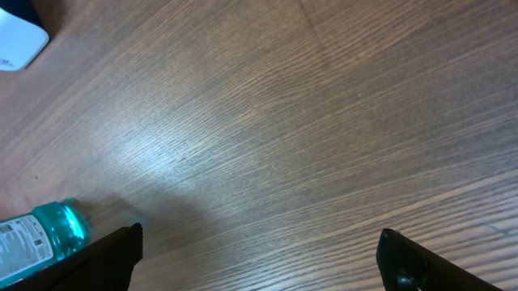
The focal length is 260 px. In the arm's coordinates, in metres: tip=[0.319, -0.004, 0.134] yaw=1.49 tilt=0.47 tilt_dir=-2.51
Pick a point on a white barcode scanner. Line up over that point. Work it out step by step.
White barcode scanner: pixel (24, 35)
Where the gripper would land: (308, 172)
Gap right in the image: about -0.328 m
Gap up in the image: about 0.143 m
Image right, in the arm's axes = (cos(yaw), sin(yaw)) = (cos(1.49), sin(1.49)) = (0.081, 0.997)
Image up, in the arm's axes = (-sin(yaw), cos(yaw)) = (-0.997, 0.081)
Move = gap right * image right + gap up * image up = -0.328 * (0.081, 0.997) + 0.143 * (-0.997, 0.081) = (-0.169, -0.315) m
Goal = tip + move = (0.319, -0.004) + (-0.169, -0.315) = (0.150, -0.319) m
Distance to move = sqrt((-0.169)^2 + (-0.315)^2) = 0.357 m
Lined up before the move (within 0.02 m)? 0.357 >= 0.02, so no
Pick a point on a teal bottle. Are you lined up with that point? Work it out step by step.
Teal bottle: pixel (44, 234)
Where the gripper would land: (308, 172)
Gap right in the image: about -0.288 m
Gap up in the image: about -0.085 m
Image right, in the arm's axes = (cos(yaw), sin(yaw)) = (cos(1.49), sin(1.49)) = (0.081, 0.997)
Image up, in the arm's axes = (-sin(yaw), cos(yaw)) = (-0.997, 0.081)
Move = gap right * image right + gap up * image up = -0.288 * (0.081, 0.997) + (-0.085) * (-0.997, 0.081) = (0.061, -0.294) m
Goal = tip + move = (0.319, -0.004) + (0.061, -0.294) = (0.380, -0.298) m
Distance to move = sqrt(0.061^2 + (-0.294)^2) = 0.300 m
Lined up (within 0.02 m)? 0.300 >= 0.02, so no
